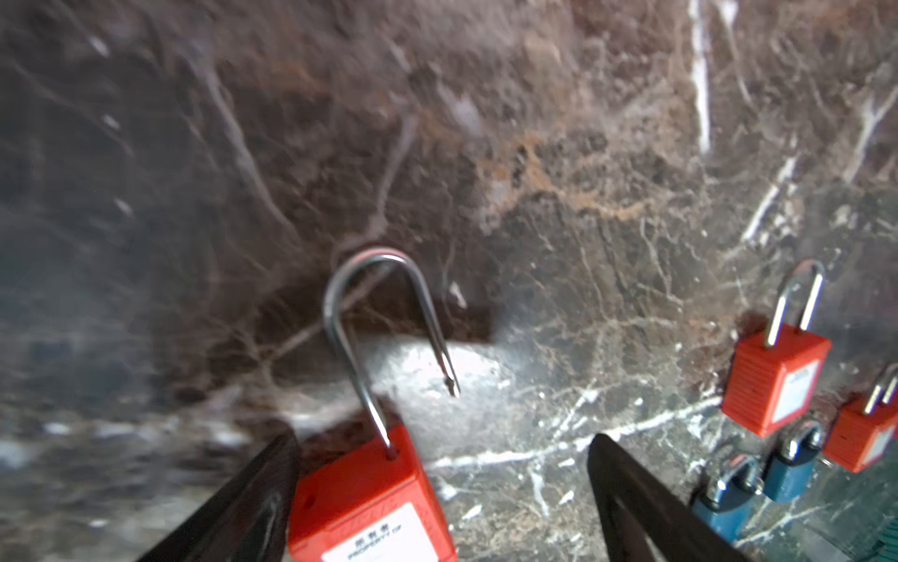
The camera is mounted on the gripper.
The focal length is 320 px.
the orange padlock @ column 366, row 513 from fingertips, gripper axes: 0.8 in left, 0.3 in down and 0.4 in back
